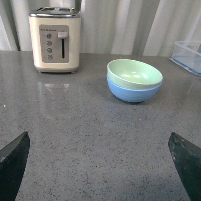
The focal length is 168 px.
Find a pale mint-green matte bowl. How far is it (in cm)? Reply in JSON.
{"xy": [135, 73], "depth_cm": 48.7}
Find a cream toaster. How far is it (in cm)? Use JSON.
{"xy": [55, 40], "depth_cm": 48.8}
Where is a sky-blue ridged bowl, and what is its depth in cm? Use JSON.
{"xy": [132, 94], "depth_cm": 38.8}
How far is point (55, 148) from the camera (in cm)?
29.4
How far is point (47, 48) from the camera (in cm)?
50.2
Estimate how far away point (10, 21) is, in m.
0.717
